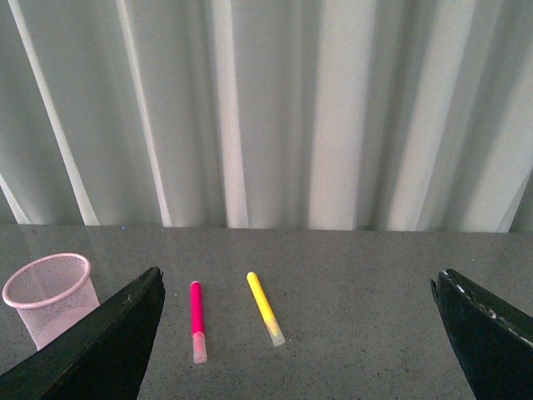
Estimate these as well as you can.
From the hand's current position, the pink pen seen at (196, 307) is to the left.
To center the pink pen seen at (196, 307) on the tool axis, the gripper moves 10.6 cm left and 28.5 cm down.
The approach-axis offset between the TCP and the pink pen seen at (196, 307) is 24.9 cm.
